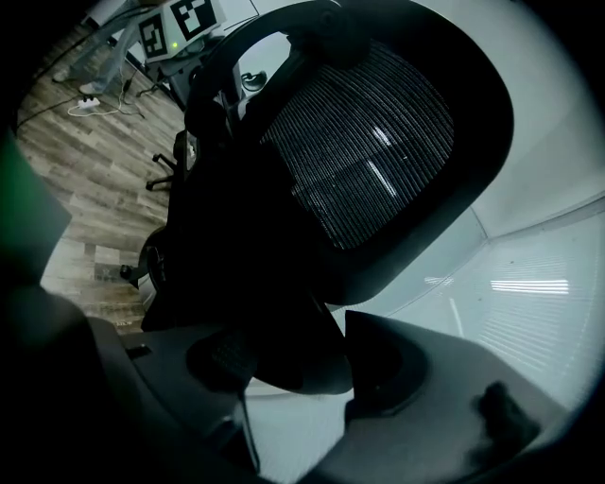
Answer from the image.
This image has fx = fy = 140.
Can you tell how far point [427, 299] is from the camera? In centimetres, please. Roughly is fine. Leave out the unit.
84
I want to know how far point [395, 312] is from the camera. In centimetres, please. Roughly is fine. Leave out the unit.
90
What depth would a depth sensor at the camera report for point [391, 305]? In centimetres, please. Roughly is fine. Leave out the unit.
92
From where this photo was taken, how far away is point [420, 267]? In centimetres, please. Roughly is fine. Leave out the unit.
94
